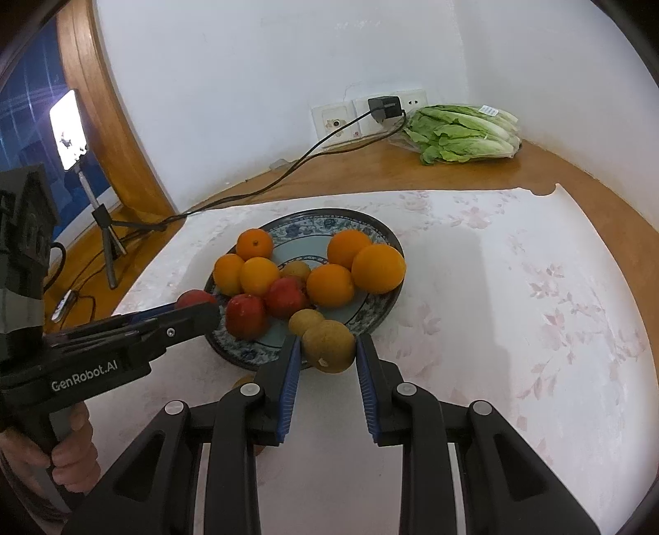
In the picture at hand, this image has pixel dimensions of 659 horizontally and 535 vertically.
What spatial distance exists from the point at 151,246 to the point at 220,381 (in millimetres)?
369

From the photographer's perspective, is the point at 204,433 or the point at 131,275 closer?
the point at 204,433

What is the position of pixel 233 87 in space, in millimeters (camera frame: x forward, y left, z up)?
(348, 178, 349)

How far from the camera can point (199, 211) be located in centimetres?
41.3

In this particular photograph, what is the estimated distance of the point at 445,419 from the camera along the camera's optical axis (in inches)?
2.63

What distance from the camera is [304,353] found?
4.68 inches

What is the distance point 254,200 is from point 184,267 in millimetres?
159

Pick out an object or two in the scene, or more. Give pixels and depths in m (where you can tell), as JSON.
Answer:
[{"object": "brown round fruit", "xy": [328, 346], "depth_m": 0.114}, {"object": "tripod", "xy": [102, 217]}, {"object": "red fruit", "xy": [194, 296], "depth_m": 0.154}, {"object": "blue patterned plate", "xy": [383, 235], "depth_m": 0.214}]

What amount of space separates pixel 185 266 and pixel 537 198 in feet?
1.497

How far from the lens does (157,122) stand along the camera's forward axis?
33.0 cm

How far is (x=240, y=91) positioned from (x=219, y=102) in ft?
0.145

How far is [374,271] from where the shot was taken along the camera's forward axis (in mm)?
160

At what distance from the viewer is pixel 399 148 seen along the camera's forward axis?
1.326 ft

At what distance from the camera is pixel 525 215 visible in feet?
0.682

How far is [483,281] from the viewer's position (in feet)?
0.567

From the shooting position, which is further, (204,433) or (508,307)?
(508,307)

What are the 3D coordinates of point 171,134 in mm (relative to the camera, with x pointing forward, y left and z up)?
(359, 300, 271)

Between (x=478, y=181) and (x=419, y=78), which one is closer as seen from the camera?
(x=478, y=181)
